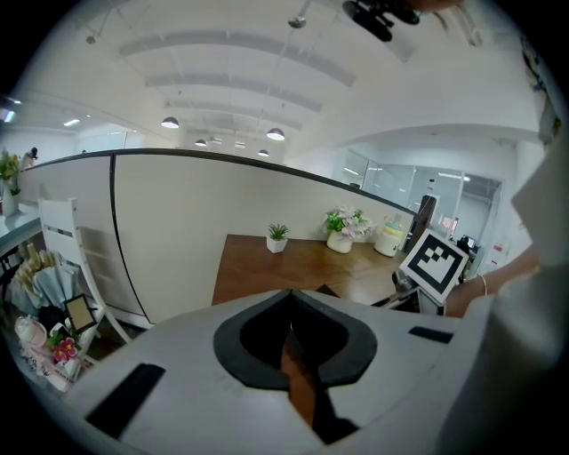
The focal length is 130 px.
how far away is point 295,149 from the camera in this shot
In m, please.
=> ~4.791 metres
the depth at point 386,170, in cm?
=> ~334.3 centimetres
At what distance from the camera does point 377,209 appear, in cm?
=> ~66.7 centimetres
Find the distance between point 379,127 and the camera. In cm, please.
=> ~168.3 centimetres
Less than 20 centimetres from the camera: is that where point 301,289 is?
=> no
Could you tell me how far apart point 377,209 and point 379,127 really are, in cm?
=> ~213.8 centimetres
